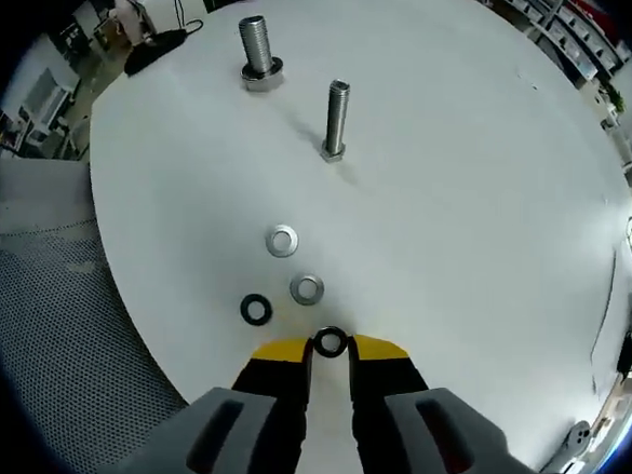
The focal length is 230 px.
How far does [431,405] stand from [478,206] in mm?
148

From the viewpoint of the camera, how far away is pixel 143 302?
129 mm

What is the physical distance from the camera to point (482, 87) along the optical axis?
0.559 feet

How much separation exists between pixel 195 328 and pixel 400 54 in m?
0.320

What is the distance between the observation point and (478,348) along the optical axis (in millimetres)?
120

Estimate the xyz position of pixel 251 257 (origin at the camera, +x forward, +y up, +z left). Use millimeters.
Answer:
(136, -13, 40)

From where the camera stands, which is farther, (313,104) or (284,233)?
(313,104)

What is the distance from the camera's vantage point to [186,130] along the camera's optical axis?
0.515ft

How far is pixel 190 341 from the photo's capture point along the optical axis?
0.125 metres

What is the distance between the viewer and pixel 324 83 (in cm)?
16.3

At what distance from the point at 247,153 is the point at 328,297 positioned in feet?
0.370

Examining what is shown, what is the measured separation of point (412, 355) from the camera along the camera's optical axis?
12.2cm

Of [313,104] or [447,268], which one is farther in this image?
[313,104]

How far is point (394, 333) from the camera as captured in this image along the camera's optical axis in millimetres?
125

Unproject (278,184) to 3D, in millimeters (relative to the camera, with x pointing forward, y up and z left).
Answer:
(145, 35, 25)

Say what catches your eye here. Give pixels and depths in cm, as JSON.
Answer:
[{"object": "white table", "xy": [478, 197], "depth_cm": 14.2}]

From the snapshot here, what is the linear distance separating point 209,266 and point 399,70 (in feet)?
0.794

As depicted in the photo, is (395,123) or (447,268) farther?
(395,123)
